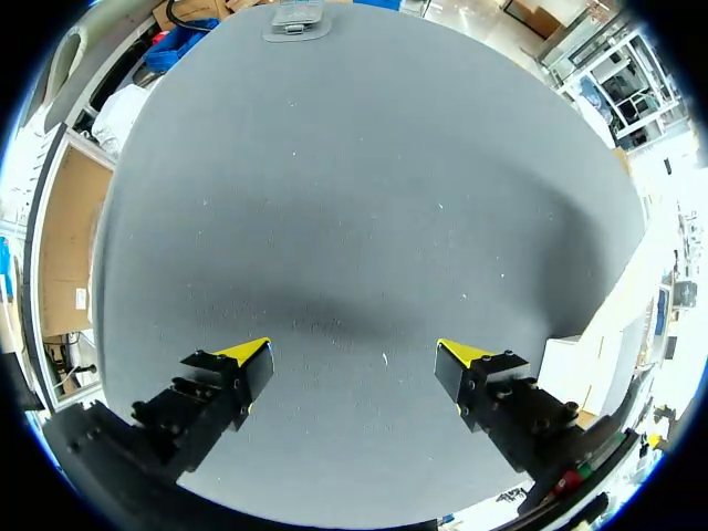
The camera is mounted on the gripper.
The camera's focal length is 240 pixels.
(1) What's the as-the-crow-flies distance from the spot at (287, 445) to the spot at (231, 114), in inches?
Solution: About 10.8 inches apart.
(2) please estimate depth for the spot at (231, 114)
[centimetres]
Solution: Estimated at 15.1 centimetres.
